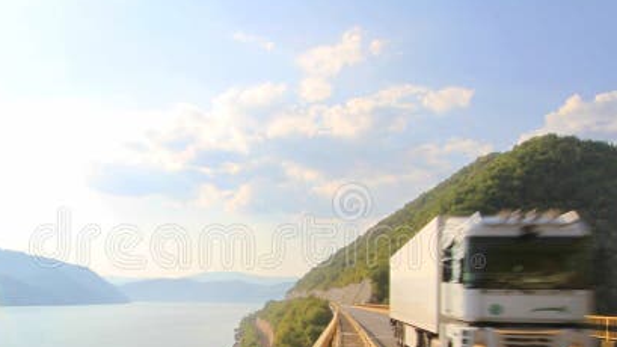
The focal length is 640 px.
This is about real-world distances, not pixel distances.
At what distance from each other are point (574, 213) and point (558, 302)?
1.94 meters

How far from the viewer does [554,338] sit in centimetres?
1105

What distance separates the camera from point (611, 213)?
222 ft

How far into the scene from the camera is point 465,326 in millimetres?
11528

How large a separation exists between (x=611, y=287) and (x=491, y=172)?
29.2m

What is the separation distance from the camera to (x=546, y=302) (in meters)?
11.2

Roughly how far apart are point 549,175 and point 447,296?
223 feet

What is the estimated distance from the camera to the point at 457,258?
482 inches

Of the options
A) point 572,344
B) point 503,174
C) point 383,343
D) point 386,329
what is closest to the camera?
point 572,344

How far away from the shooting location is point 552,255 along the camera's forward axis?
11.6 meters

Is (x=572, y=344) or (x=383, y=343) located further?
(x=383, y=343)

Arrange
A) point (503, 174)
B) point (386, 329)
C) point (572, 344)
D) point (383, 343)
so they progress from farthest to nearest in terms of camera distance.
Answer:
point (503, 174) → point (386, 329) → point (383, 343) → point (572, 344)

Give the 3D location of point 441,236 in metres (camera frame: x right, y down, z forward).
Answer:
(2.82, 1.38, 13.89)

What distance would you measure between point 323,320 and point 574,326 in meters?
48.0

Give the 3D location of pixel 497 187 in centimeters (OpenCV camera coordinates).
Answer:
(2093, 182, 7335)

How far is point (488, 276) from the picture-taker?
448 inches

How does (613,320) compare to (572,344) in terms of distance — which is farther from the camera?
(613,320)

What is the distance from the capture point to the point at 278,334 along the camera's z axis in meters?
68.0

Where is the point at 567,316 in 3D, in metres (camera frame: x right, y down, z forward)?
(4.43, 2.48, 11.15)

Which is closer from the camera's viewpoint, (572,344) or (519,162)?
(572,344)

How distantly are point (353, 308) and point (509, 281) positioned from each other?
68.4m

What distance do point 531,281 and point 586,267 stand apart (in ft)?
3.33

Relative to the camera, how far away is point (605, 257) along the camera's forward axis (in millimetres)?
11294
